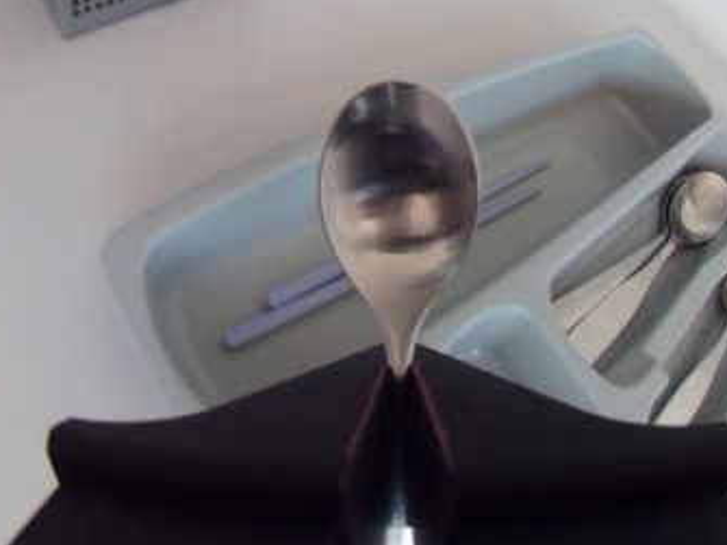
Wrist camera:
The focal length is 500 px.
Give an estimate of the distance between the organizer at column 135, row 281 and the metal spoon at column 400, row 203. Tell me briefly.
About 10.8 centimetres, straight-line.
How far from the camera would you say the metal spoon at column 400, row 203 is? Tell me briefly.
Approximately 8.1 centimetres.
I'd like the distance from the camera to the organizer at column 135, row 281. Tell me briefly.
It's roughly 15.1 centimetres from the lens.
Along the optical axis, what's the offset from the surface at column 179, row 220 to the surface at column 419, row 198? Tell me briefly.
Close to -8.0 centimetres.
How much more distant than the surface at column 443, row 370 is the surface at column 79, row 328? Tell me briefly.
By about 9.2 centimetres.
